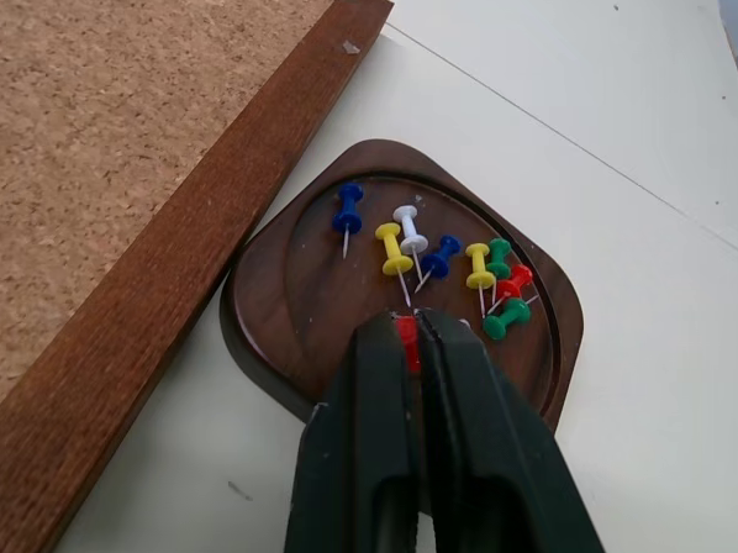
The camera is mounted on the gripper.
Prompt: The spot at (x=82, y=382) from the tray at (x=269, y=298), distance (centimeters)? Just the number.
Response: 4.0

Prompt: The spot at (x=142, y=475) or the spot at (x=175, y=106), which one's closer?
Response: spot at (x=142, y=475)

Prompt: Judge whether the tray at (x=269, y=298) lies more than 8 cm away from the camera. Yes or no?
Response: yes

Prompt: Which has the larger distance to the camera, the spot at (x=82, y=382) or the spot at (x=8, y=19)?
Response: spot at (x=8, y=19)

